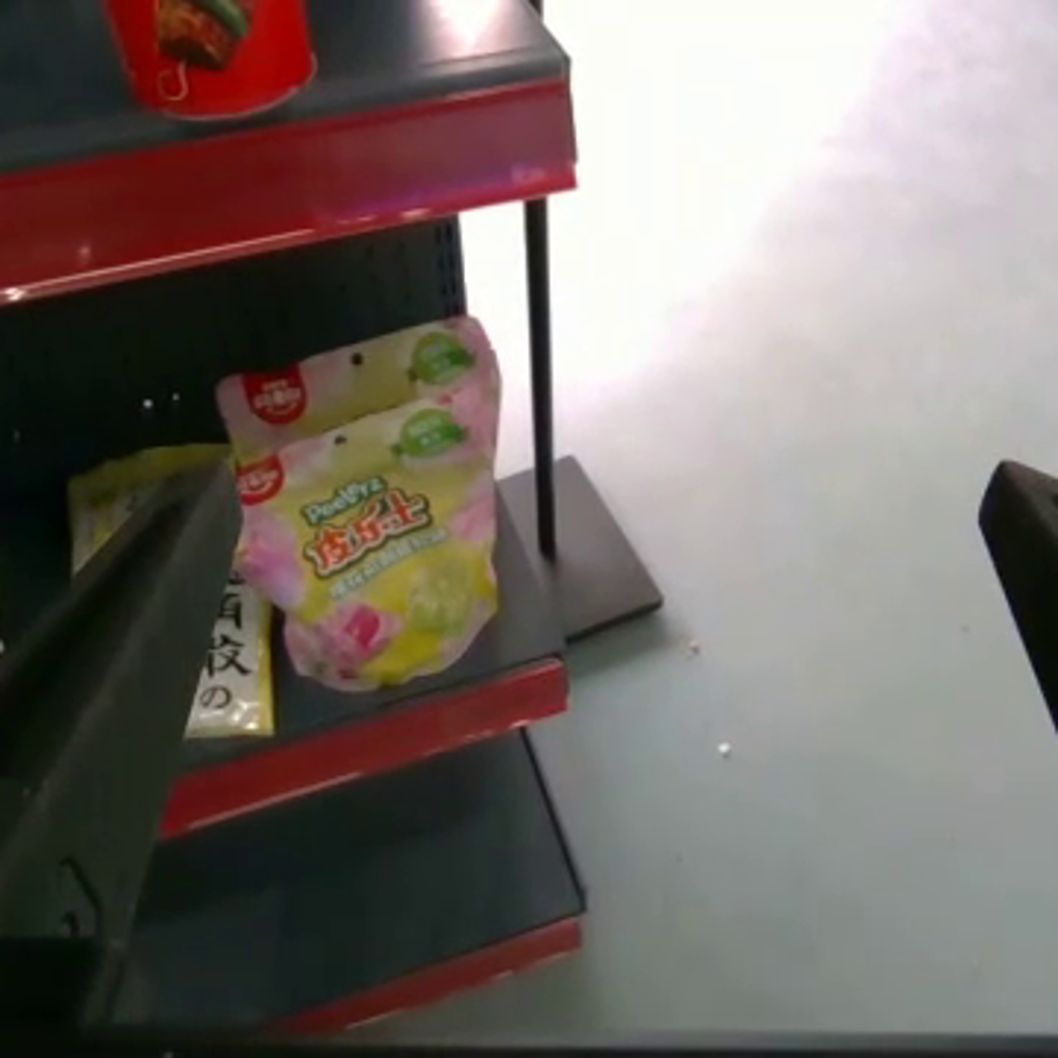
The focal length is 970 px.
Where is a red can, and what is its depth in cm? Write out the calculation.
Position in the image: (218, 54)
Edge pixels: (124, 58), (312, 58)
Apparent span = 312 − 124 = 188 px
True span ≈ 6.2 cm
Depth = focal length × true span ÷ apparent span = 970 × 6.2 ÷ 188 = 32.0 cm
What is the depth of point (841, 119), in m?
2.024
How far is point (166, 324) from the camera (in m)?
0.727
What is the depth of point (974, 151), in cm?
198.9
